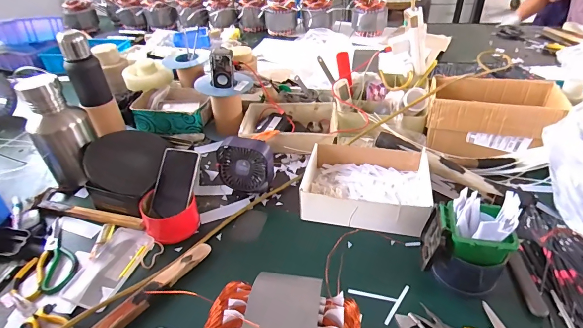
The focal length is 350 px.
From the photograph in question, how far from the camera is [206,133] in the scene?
37.96 inches

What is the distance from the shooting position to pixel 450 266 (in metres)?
0.548

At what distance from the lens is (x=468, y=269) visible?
541 millimetres

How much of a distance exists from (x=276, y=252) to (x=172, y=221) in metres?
0.207

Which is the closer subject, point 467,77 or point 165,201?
point 165,201

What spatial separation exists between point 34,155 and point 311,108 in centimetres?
71.4

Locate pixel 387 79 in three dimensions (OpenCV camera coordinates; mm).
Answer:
(265, -234, 971)

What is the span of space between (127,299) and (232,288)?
268mm

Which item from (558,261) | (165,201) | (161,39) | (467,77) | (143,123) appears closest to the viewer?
(558,261)

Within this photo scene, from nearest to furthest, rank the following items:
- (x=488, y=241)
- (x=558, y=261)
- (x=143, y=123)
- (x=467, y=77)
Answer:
(x=488, y=241) < (x=558, y=261) < (x=467, y=77) < (x=143, y=123)

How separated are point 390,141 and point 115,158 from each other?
0.596 meters

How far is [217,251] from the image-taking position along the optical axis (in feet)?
2.161

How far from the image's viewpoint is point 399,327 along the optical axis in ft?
1.708

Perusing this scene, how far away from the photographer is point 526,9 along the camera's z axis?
191.9cm

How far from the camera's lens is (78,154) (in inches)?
30.51

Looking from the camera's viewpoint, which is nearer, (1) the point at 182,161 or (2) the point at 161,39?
(1) the point at 182,161

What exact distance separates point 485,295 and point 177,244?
532mm

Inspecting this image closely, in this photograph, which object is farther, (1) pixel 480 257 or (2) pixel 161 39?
(2) pixel 161 39

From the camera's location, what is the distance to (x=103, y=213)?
0.711 meters

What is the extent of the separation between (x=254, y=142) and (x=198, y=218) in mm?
188

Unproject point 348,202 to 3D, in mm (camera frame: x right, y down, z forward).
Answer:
(107, 73, 662)

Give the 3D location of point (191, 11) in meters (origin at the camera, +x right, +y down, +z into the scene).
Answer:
(-0.452, -0.692, 1.588)

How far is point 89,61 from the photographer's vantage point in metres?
0.779
